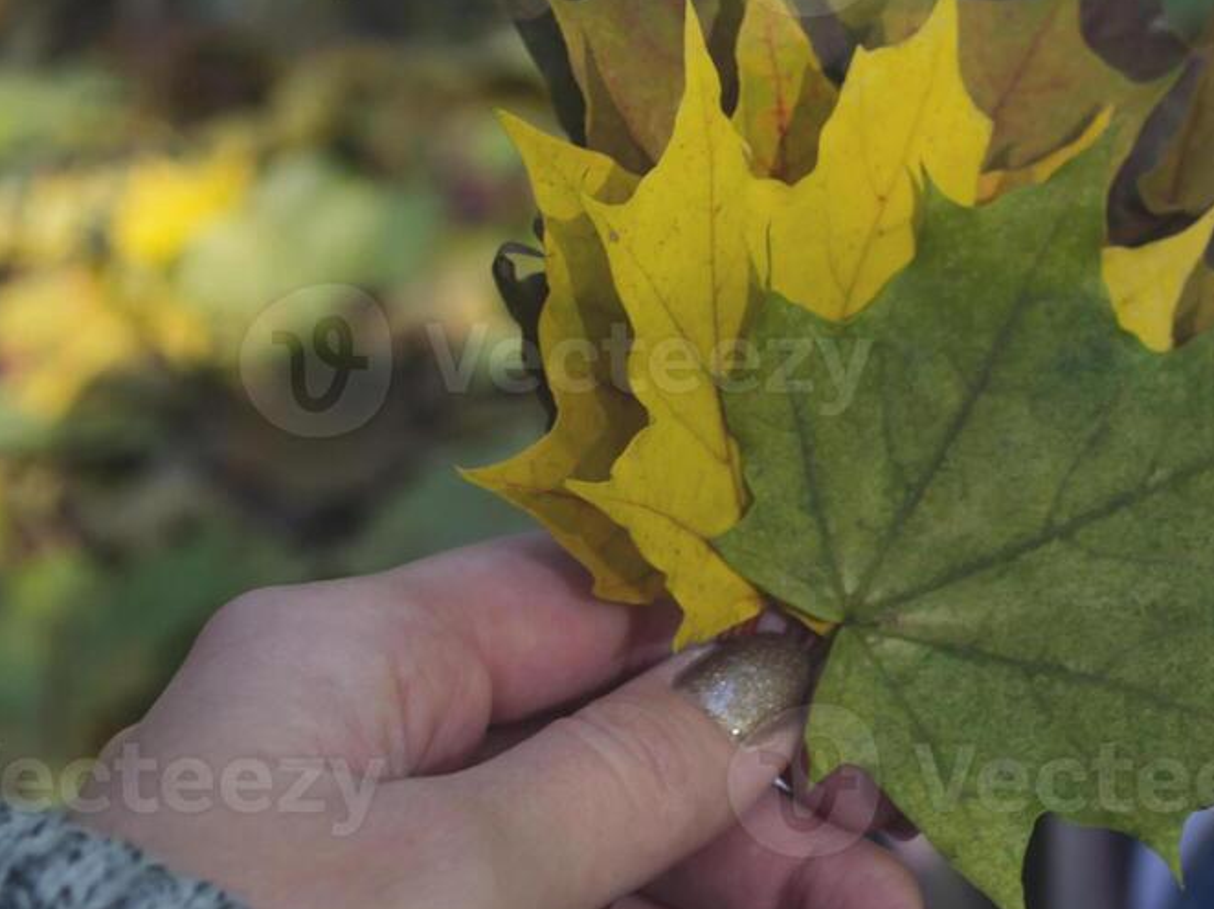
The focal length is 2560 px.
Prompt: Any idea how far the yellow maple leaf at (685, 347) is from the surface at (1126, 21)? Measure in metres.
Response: 0.089 m

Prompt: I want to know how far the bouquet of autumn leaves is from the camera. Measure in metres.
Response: 0.332 m

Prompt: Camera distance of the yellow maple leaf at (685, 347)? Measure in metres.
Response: 0.329 m

